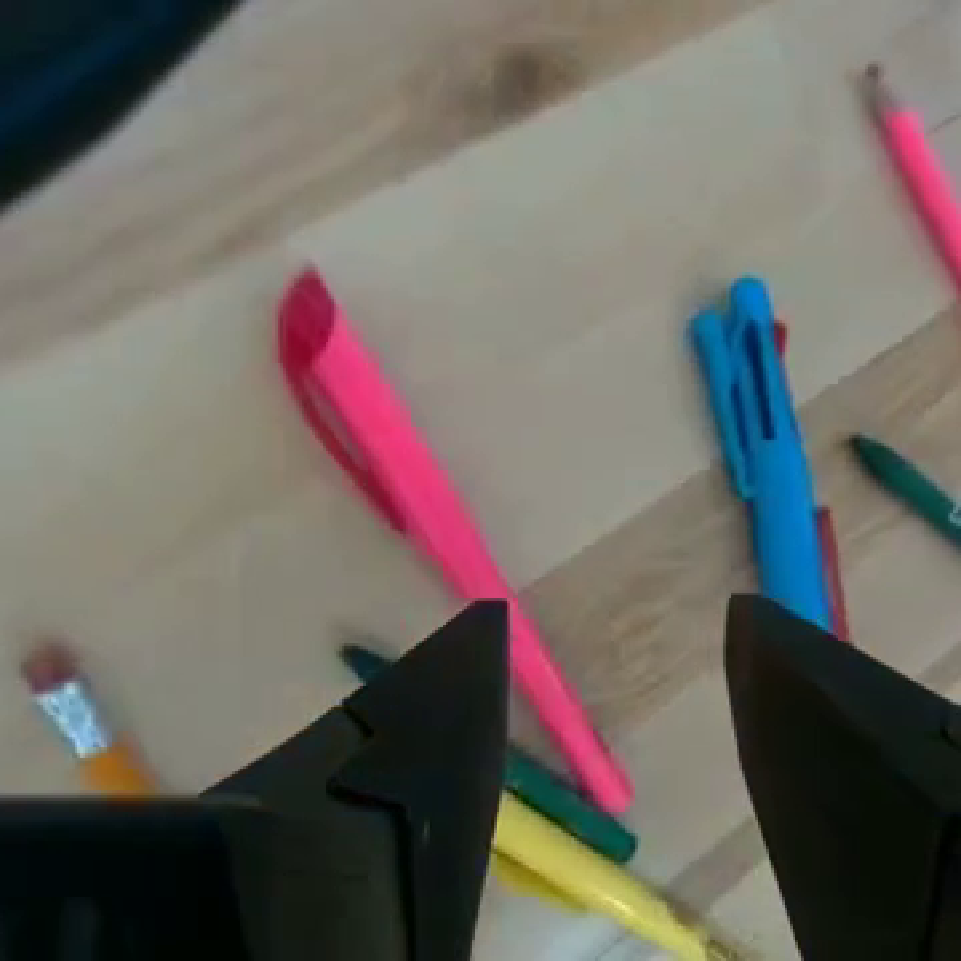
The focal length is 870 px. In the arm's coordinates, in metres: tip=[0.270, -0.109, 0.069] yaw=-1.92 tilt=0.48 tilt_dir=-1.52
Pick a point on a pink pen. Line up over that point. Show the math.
Pink pen: at (407, 495)
Going straight down, the gripper lands at: (437, 527)
Offset right in the image ≈ -0.006 m
Offset up in the image ≈ 0.007 m
Image right, in the arm's axes = (cos(yaw), sin(yaw)) = (cos(-1.92), sin(-1.92)) = (-0.342, -0.940)
Image up, in the arm's axes = (-sin(yaw), cos(yaw)) = (0.940, -0.342)
Move = offset right × image right + offset up × image up = -0.006 × (-0.342, -0.940) + 0.007 × (0.940, -0.342) = (0.009, 0.003) m
New position = tip + move = (0.270, -0.109) + (0.009, 0.003) = (0.279, -0.106) m
Distance to move = √(0.009² + 0.003²) = 0.009 m
Lined up before moving (within 0.02 m)? 0.009 < 0.02, so yes
